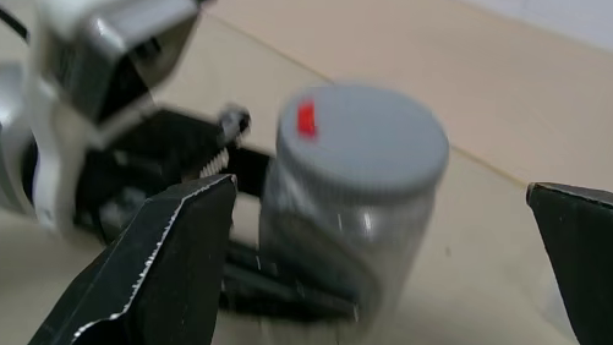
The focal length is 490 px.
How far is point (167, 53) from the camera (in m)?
0.168
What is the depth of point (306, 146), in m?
0.135
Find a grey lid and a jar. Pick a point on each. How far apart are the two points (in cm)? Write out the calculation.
Grey lid: at (376, 144), depth ≈ 14.0 cm
Jar: at (357, 169), depth ≈ 13.1 cm
Gap in the image plane ≈ 0.9 cm
Depth gap = 14.0 - 13.1 = 0.9 cm
Total distance = √(gap in the image plane² + depth gap²) = √(0.9² + 0.9²) = 1.3 cm
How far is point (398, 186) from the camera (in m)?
0.130
